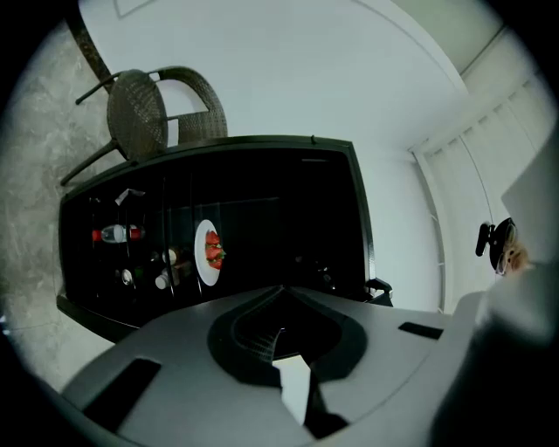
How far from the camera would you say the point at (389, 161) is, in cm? 110.8 cm.
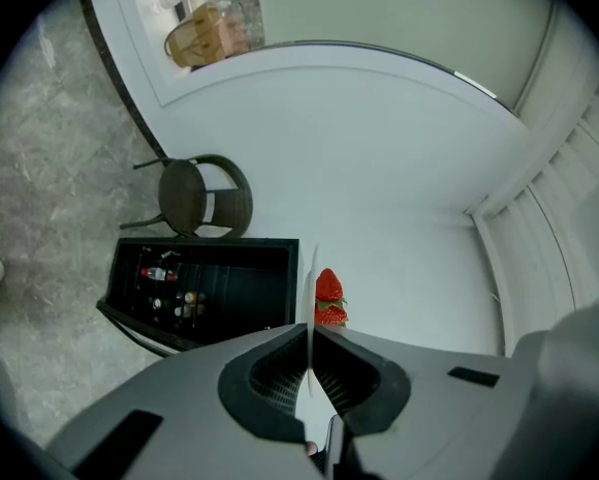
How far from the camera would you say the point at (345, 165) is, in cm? 94.1 cm.
